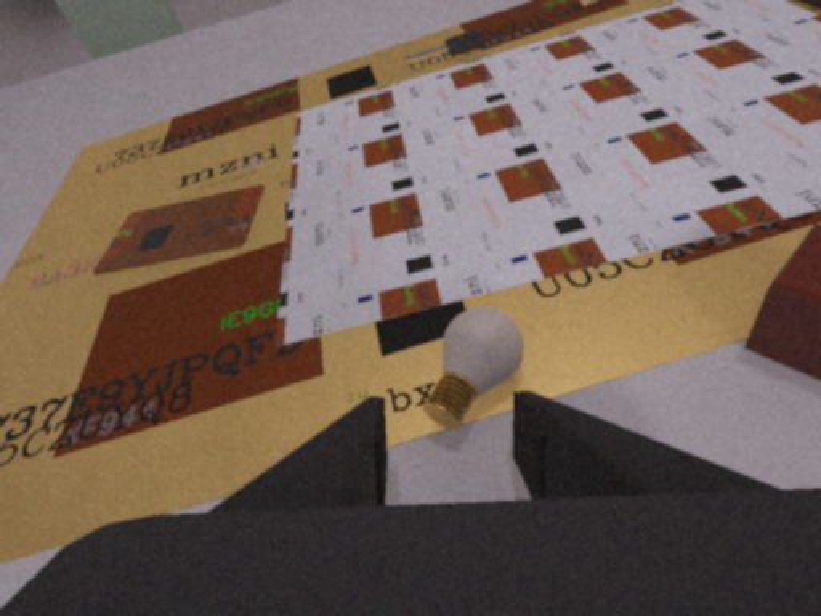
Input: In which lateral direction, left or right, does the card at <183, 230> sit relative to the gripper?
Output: left
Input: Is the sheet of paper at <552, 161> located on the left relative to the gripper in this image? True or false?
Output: False
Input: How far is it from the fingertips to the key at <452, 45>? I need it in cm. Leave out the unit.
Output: 30.6
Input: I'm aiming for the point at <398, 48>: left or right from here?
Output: left
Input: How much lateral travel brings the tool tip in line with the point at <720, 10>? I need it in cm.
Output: 17.8 right
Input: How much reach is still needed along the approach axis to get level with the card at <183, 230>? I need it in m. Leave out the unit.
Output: 0.151
